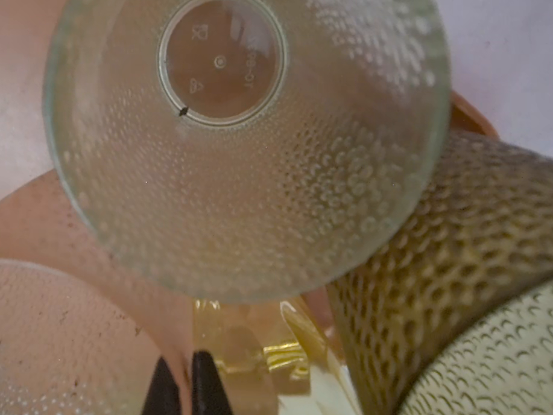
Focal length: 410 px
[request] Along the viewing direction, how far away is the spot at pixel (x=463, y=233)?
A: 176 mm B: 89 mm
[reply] B
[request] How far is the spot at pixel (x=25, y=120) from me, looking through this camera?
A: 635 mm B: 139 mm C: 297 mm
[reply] B
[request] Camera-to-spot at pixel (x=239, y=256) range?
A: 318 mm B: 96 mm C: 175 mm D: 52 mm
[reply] B
